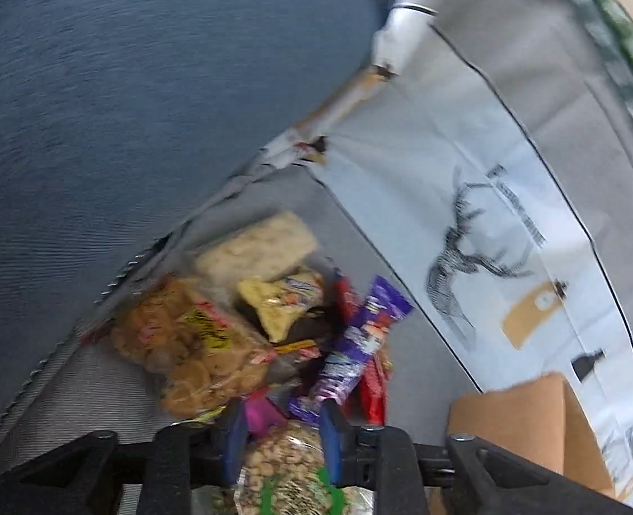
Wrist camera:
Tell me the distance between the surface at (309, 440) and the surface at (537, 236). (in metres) The distance is about 0.464 m.
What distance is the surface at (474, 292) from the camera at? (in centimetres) I'd say 55.9 cm.
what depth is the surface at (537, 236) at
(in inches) Maybe 21.1 in.
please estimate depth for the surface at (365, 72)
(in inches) The depth is 15.5 in.
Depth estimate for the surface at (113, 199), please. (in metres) Maybe 0.109 m.
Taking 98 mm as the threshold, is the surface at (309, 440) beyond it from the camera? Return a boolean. True
